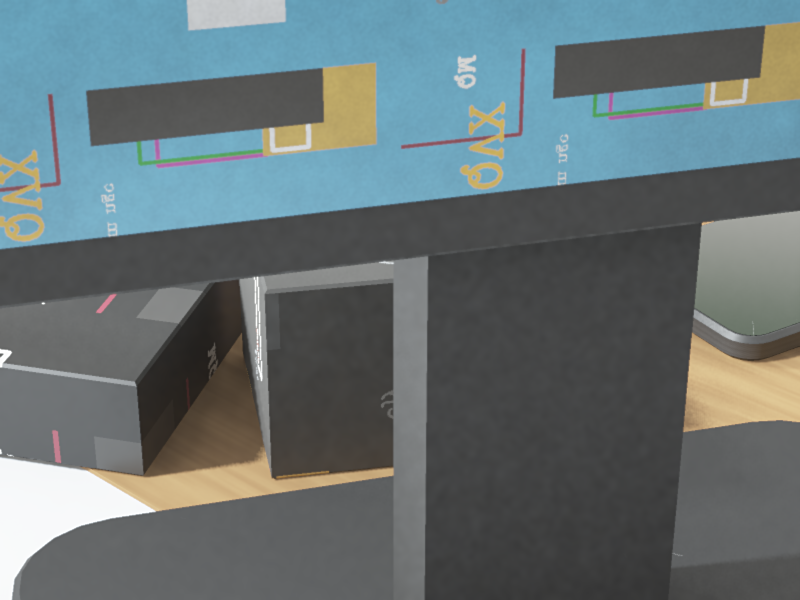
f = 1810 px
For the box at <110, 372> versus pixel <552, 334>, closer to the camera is pixel <552, 334>.
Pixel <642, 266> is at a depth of 35.1 cm.
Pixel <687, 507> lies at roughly 44.3 cm from the camera.
